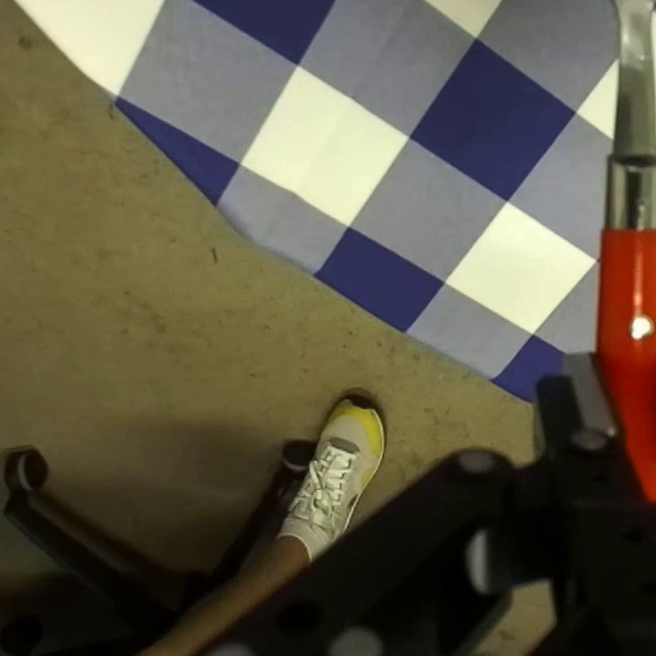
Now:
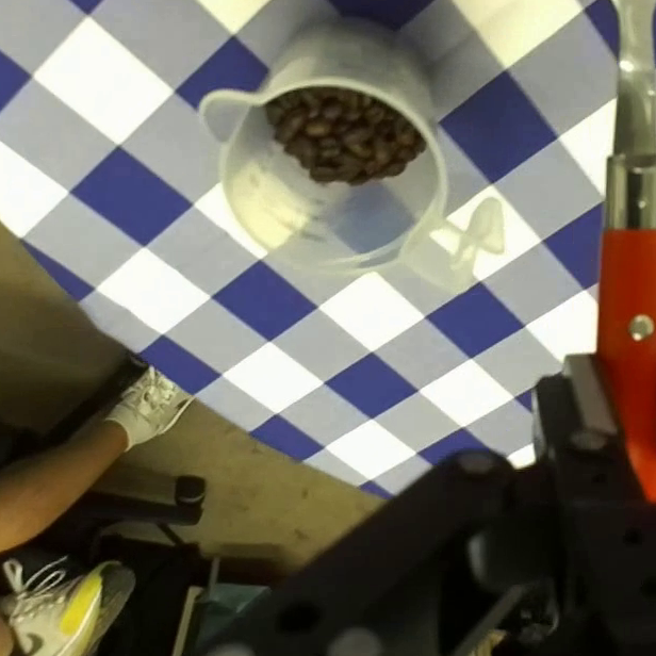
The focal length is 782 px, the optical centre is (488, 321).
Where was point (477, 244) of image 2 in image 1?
out of view
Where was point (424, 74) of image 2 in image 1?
out of view
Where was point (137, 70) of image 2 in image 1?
out of view
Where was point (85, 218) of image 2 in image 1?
[208, 35]
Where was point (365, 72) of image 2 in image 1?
out of view
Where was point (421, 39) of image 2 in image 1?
out of view
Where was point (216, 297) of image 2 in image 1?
[420, 138]
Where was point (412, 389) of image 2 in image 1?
out of view
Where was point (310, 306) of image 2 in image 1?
[563, 116]
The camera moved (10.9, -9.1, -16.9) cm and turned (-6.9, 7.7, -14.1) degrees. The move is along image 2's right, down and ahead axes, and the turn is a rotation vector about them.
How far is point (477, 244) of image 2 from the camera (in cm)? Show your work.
In image 1: out of view, so can't triangulate
Depth ≈ 40.8 cm
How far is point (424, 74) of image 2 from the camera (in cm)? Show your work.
In image 1: out of view, so can't triangulate
Depth ≈ 33.4 cm
